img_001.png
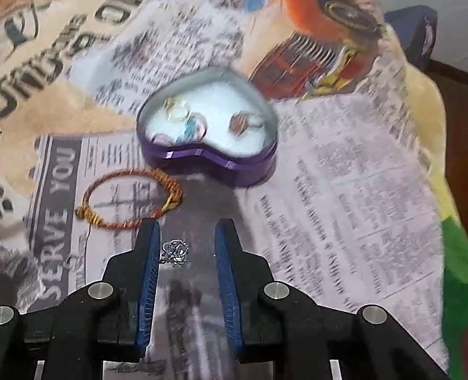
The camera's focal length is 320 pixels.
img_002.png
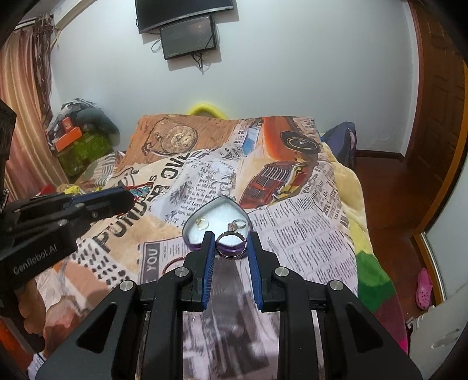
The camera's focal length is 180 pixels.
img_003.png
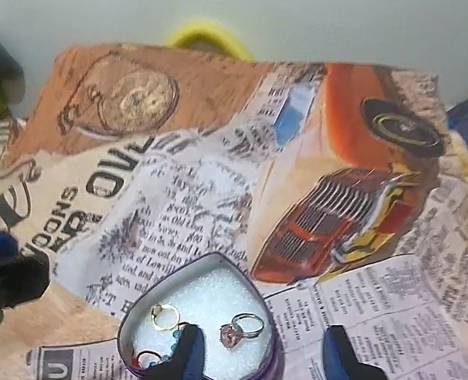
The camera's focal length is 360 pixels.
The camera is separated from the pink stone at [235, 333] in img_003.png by 0.211 m.
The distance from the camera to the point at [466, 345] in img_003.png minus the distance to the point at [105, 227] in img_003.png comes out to -0.092 m.
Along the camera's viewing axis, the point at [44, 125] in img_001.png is 0.225 m out.
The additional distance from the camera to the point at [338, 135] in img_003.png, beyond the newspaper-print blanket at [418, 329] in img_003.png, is 0.323 m.
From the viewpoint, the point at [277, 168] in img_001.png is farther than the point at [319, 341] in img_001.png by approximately 0.176 m.
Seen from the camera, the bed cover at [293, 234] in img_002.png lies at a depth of 0.251 m.
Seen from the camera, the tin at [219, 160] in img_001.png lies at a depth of 0.214 m.
